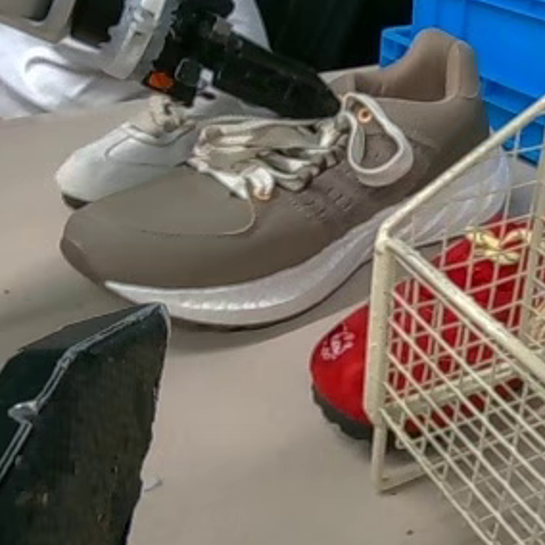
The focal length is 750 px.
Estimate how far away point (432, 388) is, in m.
0.264
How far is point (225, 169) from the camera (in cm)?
36.2
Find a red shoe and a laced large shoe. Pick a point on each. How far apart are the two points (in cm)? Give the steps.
Red shoe: at (486, 260), depth ≈ 31.5 cm
Laced large shoe: at (242, 238), depth ≈ 34.7 cm
Offset across the image ≈ 10.8 cm
Depth offset = 34.7 - 31.5 = 3.2 cm
Total distance = sqrt(offset across the image^2 + depth offset^2) = sqrt(10.8^2 + 3.2^2) = 11.3 cm
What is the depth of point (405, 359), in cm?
26.0
